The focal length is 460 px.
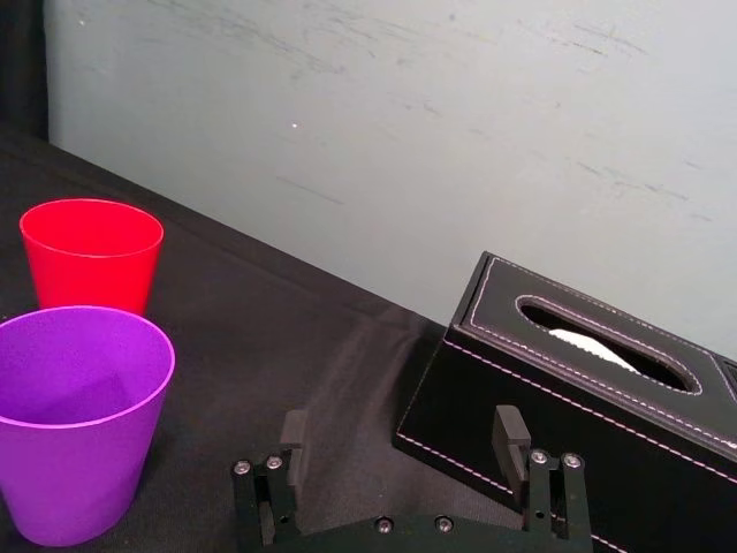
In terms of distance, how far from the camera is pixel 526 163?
61.2 cm

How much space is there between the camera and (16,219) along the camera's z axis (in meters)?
0.355

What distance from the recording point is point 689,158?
0.555 meters

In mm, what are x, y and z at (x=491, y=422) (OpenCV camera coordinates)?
(65, 76, 248)

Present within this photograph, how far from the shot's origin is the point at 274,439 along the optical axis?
256mm

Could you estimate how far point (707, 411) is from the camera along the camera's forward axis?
9.71 inches

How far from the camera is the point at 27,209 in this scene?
37.0 centimetres

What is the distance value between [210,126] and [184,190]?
130 mm

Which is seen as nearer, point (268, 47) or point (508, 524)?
point (508, 524)

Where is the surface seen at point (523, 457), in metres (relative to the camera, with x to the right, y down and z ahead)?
(0.052, 0.060, 0.156)

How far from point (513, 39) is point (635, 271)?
1.145ft

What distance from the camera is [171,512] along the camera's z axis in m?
0.205

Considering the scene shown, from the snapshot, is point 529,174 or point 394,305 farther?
point 529,174

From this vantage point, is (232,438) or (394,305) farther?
(394,305)

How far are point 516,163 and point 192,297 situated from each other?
1.526 feet

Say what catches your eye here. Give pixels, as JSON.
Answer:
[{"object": "purple cup", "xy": [81, 414]}]

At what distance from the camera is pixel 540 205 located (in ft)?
2.060

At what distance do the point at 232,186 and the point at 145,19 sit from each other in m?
0.280
